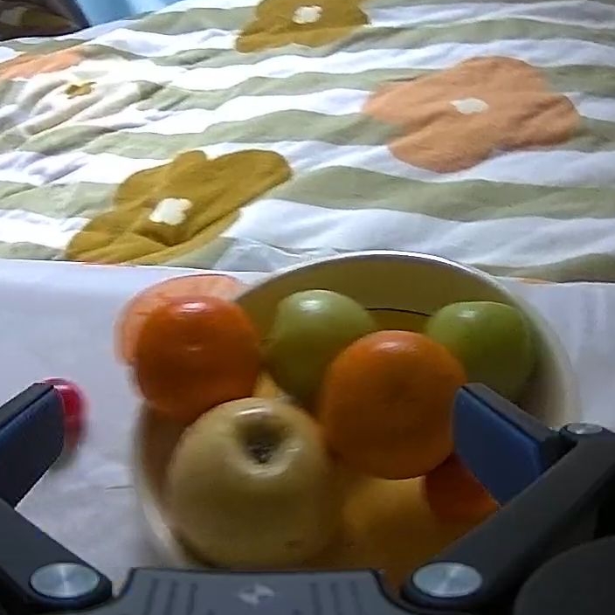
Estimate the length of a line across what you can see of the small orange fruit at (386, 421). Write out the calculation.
Actual size ≈ 5.8 cm
Opposite edges: (376, 476), (403, 331)
Size in the image = sqrt((403 - 376)^2 + (476 - 331)^2) = 147 px
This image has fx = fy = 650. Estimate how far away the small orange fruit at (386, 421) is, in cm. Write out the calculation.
Distance = focal length * actual size / size in the image = 650 * 5.8 / 147 = 25.6 cm
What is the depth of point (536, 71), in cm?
85.4
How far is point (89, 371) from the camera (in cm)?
38.3
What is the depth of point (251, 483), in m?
0.23
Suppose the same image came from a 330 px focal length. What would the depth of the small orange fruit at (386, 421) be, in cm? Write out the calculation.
Distance = focal length * actual size / size in the image = 330 * 5.8 / 147 = 13.0 cm
